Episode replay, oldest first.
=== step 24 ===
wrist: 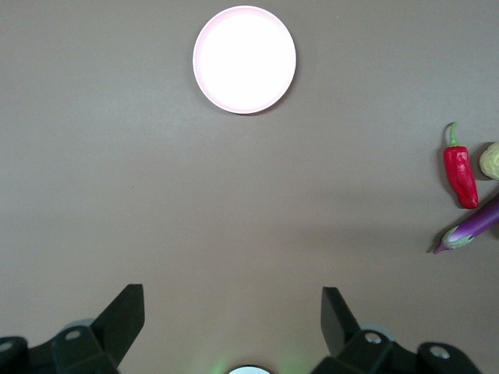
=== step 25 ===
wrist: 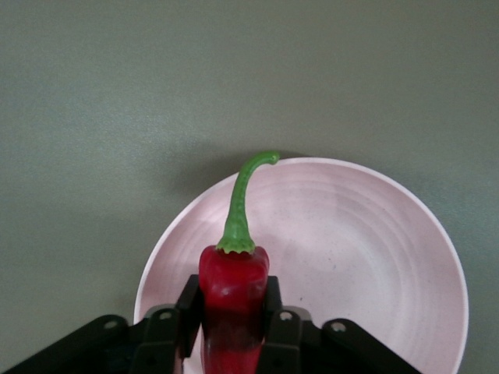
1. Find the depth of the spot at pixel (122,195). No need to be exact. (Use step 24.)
66cm
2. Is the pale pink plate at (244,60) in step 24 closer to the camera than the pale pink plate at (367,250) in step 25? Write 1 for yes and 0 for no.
0
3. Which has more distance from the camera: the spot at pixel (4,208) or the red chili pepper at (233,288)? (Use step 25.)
The spot at pixel (4,208)
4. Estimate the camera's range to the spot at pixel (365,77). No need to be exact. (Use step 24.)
59cm
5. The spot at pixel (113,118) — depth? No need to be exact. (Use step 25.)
19cm
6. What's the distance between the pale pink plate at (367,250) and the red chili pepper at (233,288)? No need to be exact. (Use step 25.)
10cm
